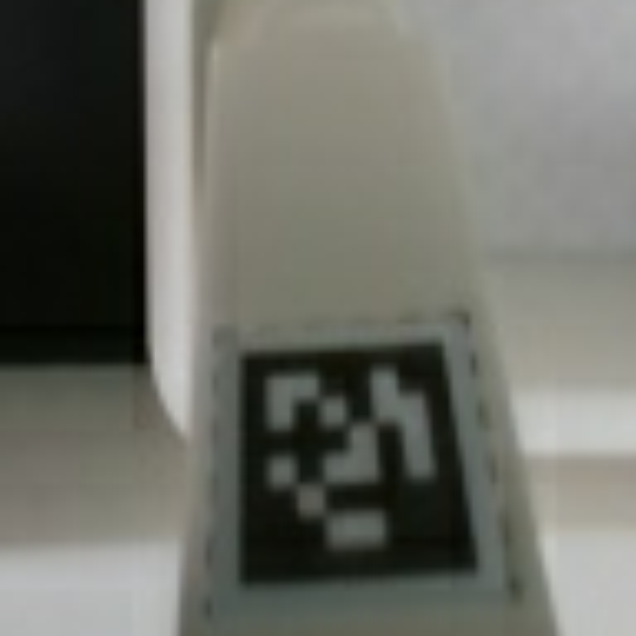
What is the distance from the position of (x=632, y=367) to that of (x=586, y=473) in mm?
15

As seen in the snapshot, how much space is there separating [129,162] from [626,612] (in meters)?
0.089

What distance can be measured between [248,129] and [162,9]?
54mm

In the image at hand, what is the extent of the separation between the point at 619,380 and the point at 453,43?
0.046 meters

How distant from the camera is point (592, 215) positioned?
7.39 inches

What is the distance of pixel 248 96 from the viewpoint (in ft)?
0.374

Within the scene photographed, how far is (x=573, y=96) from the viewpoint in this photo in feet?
0.592

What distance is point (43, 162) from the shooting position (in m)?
0.175

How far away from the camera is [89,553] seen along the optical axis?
0.132m

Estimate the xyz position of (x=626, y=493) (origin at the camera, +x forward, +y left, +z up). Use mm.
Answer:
(147, -43, -14)

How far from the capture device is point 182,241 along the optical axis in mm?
147

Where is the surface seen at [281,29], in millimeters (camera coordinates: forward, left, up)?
(119, 4, 19)

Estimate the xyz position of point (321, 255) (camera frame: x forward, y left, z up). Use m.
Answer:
(0.100, 0.000, 0.003)

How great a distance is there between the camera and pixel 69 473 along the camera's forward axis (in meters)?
0.137

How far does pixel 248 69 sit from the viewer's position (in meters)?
0.117

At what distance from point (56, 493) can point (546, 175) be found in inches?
3.66

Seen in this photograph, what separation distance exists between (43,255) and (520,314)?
8.1 cm

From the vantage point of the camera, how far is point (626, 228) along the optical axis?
0.189 m
